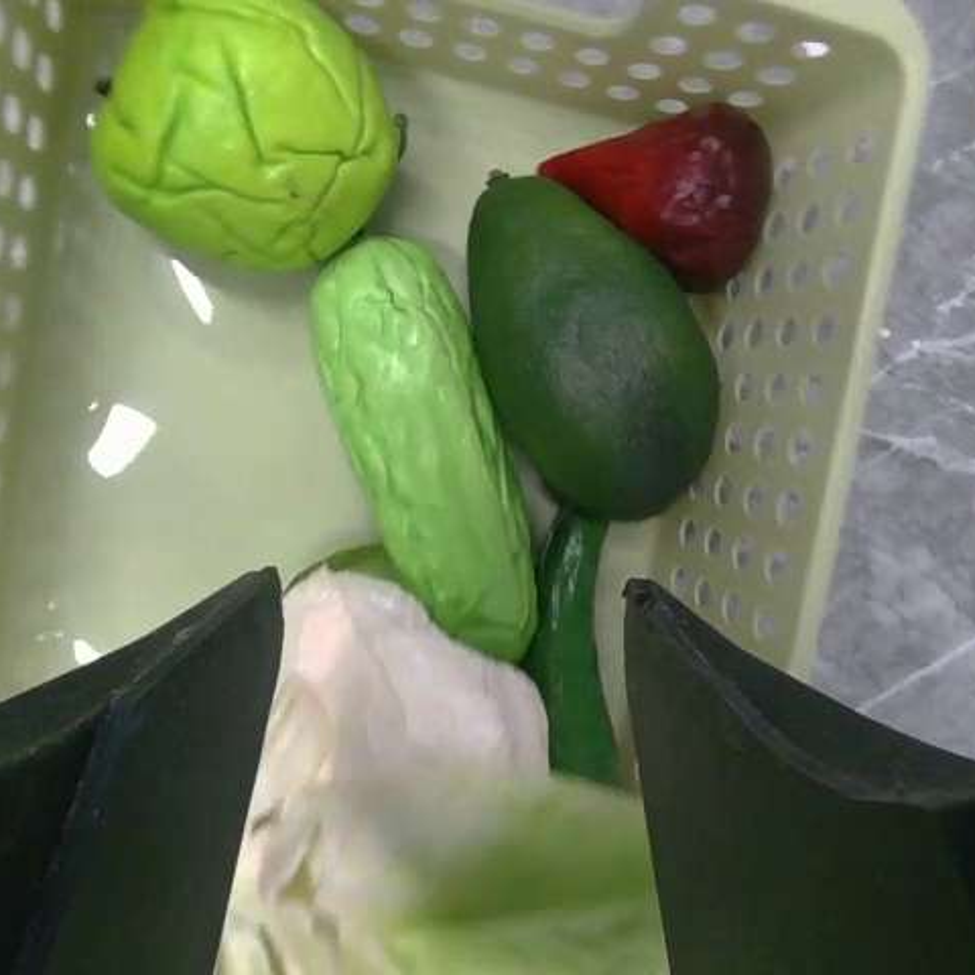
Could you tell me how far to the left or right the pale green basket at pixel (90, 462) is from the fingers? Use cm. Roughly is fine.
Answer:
left: 11 centimetres
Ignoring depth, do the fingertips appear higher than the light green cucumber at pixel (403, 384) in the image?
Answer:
no
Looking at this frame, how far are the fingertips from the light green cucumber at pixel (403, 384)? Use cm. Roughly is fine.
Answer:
around 9 centimetres
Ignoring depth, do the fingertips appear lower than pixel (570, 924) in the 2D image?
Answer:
no
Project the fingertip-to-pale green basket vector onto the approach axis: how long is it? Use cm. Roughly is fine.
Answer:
around 8 centimetres
